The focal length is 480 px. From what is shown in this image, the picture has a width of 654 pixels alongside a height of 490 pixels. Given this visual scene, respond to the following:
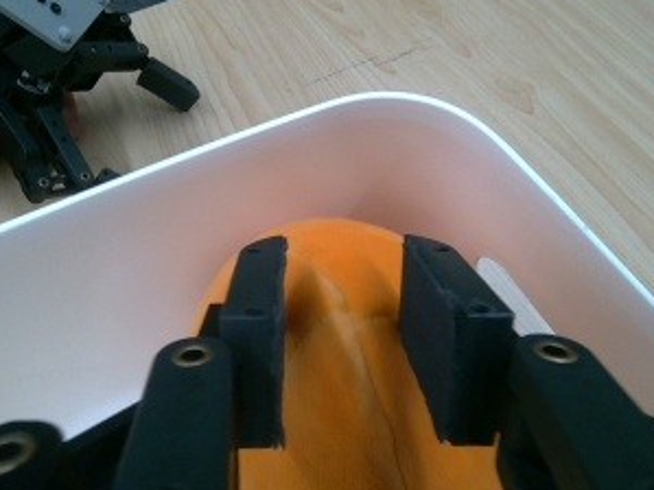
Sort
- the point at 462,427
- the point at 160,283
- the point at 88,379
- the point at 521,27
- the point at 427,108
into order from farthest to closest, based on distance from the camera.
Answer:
the point at 521,27 → the point at 88,379 → the point at 160,283 → the point at 427,108 → the point at 462,427

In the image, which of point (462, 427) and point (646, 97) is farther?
point (646, 97)

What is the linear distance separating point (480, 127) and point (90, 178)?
0.733ft

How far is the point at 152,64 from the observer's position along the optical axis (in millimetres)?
308

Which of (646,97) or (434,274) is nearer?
(434,274)

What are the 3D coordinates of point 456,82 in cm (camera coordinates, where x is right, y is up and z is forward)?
(9.2, 11.7, 34.4)

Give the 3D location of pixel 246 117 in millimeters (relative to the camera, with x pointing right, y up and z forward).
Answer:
(-58, 91, 336)

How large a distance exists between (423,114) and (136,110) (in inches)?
10.80

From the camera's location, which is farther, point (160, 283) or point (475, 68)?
point (475, 68)

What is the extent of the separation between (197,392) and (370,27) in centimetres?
37.3

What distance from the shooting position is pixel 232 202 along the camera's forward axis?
0.14 meters

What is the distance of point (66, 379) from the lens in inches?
6.81

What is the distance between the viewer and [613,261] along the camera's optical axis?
0.11m

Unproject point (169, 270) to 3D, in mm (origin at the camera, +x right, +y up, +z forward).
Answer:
(-52, -8, 154)

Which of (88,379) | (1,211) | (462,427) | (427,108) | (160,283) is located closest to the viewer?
(462,427)

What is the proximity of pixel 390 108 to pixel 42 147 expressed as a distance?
0.706 ft

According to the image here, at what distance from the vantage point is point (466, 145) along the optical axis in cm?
13.3

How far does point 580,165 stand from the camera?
30.7cm

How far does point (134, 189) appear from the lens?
125mm

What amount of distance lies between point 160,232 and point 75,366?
0.231 feet

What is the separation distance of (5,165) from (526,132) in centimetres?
35.6

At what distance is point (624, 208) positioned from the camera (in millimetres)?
291

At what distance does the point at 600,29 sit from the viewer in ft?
1.20
